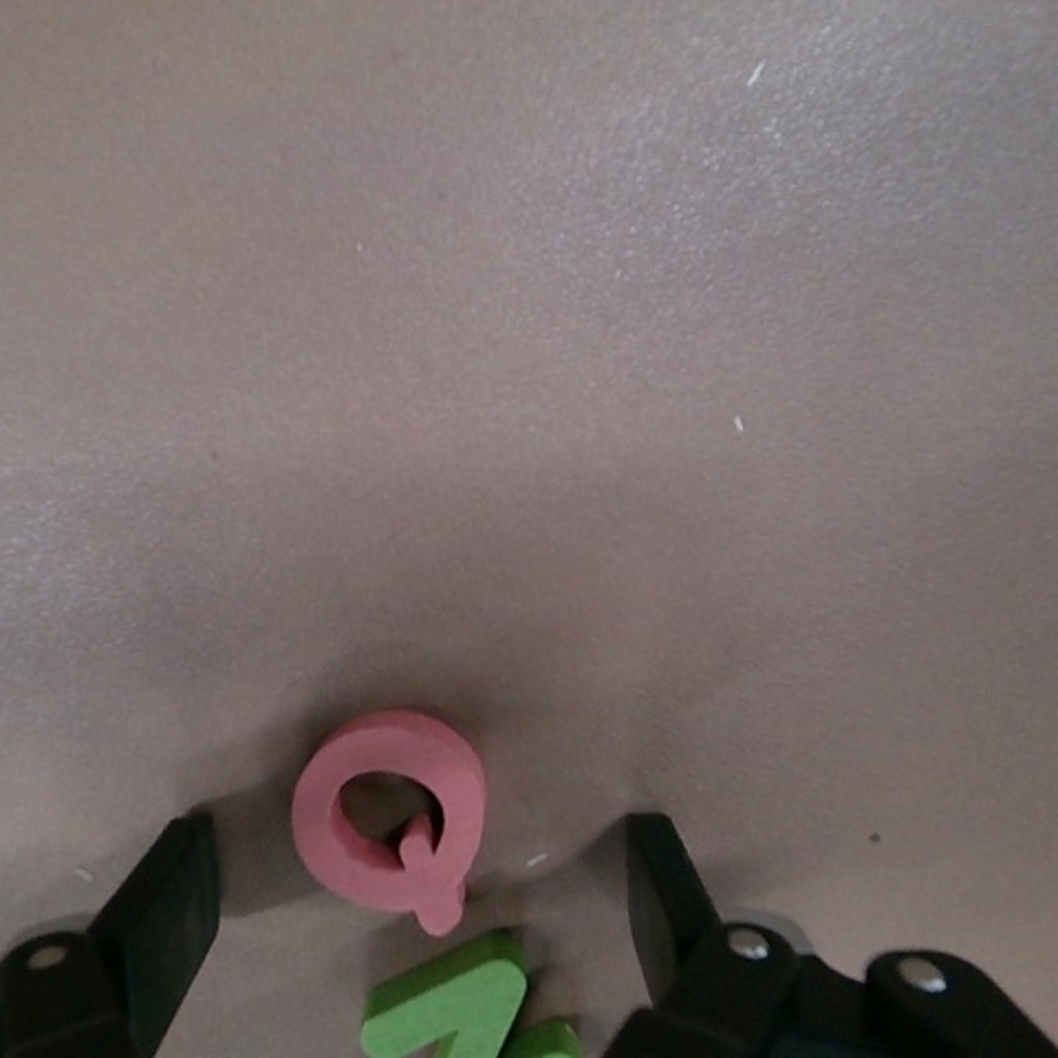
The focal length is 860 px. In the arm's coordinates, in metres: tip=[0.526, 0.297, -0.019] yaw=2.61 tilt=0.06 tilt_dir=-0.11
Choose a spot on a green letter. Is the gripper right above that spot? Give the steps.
Green letter: pixel (455, 1003)
Spot straight below the gripper: (420, 842)
Offset right in the picture ≈ 0.008 m
Offset up in the picture ≈ -0.019 m
Picture right, in the arm's axes = (cos(yaw), sin(yaw)) = (cos(2.61), sin(2.61)) = (-0.862, 0.507)
Picture up, in the arm's axes = (-sin(yaw), cos(yaw)) = (-0.507, -0.862)
Move = offset right × picture right + offset up × picture up = 0.008 × (-0.862, 0.507) + (-0.019) × (-0.507, -0.862) = (0.003, 0.020) m
New position = tip + move = (0.526, 0.297) + (0.003, 0.020) = (0.529, 0.317) m
Distance to move = √(0.003² + 0.020²) = 0.02022 m
Lined up (within 0.02 m)? 0.02022 ≥ 0.02, so no
